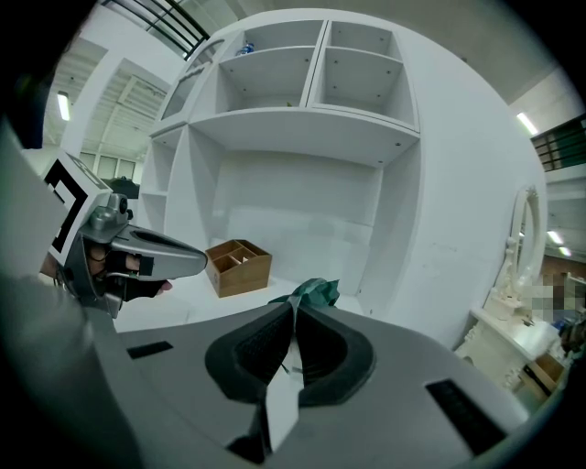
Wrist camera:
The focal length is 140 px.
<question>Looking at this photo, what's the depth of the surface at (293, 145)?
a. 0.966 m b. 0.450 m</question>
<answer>b.</answer>
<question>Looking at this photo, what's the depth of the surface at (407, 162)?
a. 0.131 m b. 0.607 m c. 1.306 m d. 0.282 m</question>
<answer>d.</answer>
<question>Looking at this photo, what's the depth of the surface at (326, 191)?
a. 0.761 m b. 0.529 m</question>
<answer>b.</answer>
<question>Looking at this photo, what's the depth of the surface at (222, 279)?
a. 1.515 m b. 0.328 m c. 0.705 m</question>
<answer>b.</answer>
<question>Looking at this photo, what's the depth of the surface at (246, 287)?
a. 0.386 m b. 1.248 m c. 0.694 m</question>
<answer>a.</answer>
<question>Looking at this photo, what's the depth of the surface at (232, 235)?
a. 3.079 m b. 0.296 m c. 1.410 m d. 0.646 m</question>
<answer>d.</answer>
